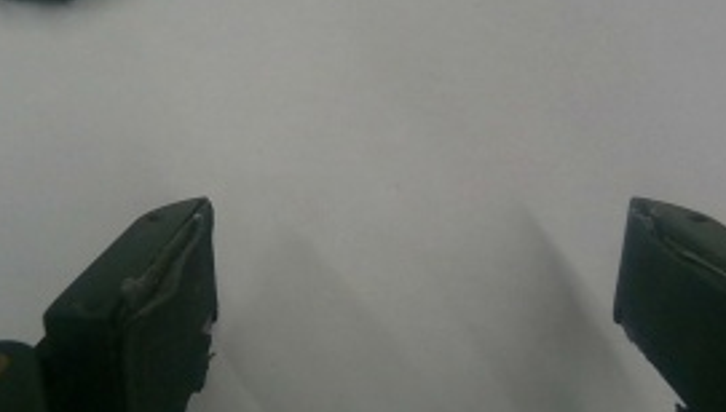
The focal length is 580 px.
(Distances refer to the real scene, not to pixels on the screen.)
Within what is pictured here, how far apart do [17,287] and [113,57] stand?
5.3cm

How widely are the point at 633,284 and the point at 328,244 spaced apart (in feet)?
0.187

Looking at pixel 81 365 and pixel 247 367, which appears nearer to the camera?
pixel 81 365

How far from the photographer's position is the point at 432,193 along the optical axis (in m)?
0.123

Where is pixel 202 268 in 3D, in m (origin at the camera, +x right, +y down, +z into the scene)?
(-0.023, 0.009, 0.084)

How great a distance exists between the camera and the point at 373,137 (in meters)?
0.127

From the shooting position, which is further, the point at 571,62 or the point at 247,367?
the point at 571,62

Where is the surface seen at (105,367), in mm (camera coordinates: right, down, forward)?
(-28, 17, 63)

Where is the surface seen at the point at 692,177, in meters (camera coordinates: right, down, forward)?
(0.073, -0.006, 0.128)

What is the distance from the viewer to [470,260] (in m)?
0.119

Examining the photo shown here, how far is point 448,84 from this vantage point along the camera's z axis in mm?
132

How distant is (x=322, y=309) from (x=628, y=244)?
0.057 m

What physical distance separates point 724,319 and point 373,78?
0.281ft

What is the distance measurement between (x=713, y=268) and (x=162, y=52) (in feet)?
0.377

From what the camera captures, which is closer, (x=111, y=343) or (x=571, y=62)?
(x=111, y=343)

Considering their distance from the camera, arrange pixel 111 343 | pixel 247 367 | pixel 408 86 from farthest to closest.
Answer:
pixel 408 86 > pixel 247 367 > pixel 111 343

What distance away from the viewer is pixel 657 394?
11.2 centimetres

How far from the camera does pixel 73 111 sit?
0.411 ft

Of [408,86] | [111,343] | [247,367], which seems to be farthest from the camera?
[408,86]

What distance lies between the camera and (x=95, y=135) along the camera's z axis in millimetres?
124

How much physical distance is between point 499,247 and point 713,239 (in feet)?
0.153

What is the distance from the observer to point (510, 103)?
5.18 inches

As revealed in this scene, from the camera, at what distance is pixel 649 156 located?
12.9 centimetres
